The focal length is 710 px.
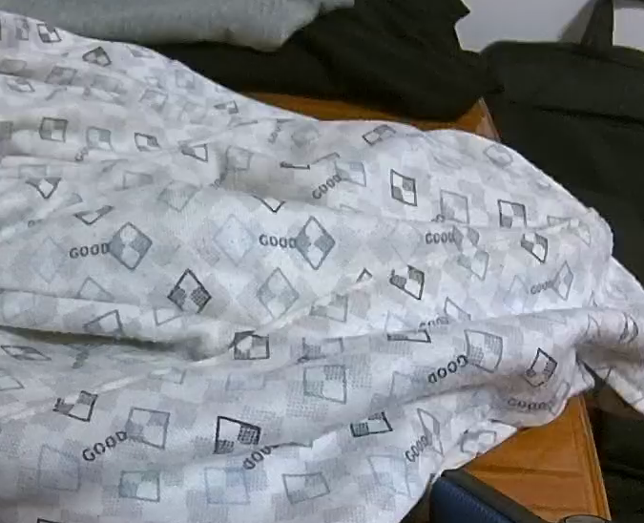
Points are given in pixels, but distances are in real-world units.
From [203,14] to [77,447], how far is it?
26.8 centimetres

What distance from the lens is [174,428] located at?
0.162m

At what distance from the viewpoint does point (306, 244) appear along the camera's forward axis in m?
0.214

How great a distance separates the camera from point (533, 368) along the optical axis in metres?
0.203

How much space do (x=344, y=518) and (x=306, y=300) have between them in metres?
0.070

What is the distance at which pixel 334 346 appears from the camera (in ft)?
0.624

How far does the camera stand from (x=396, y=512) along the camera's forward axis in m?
0.166

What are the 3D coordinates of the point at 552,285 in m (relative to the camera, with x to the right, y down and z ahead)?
(0.081, 0.007, 0.242)

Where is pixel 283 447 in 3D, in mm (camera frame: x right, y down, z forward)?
(-8, 44, 167)

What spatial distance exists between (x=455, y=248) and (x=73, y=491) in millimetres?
142

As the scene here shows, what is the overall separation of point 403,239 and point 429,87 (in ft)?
0.660

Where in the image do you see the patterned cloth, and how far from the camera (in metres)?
(135, 264), 0.199 metres

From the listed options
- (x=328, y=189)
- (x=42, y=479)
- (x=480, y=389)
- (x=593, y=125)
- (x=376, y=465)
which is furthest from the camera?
(x=593, y=125)

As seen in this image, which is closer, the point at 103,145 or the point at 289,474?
the point at 289,474

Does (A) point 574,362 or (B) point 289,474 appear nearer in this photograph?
(B) point 289,474

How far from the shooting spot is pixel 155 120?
0.283 metres

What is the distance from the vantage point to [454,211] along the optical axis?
10.14 inches

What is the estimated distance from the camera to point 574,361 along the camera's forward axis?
0.720 feet
